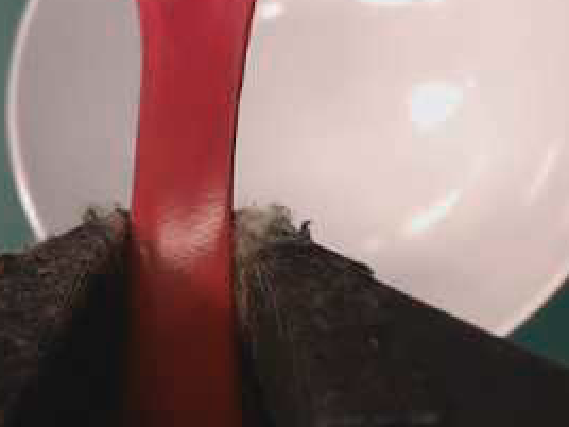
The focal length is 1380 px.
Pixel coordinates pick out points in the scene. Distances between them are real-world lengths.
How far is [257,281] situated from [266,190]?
0.855 ft

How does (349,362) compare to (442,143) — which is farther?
(442,143)

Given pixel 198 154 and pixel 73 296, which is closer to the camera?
pixel 73 296

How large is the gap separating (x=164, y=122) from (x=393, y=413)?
2.62 inches

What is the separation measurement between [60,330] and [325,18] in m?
0.295

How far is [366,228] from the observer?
0.372m

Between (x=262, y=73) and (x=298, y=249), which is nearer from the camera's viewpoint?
(x=298, y=249)

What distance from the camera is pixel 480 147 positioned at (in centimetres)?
36.8

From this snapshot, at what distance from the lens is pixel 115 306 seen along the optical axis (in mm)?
133

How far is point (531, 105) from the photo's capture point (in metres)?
0.357

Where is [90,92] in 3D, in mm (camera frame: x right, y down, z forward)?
(-51, -32, 358)

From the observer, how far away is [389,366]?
0.324 feet

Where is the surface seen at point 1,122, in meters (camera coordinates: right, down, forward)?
(-0.085, -0.028, 0.411)

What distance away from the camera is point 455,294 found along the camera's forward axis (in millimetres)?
340

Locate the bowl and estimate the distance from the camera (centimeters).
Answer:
[423, 66], 38.3 centimeters

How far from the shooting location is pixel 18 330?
0.108 m

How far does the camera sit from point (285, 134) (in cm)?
38.8
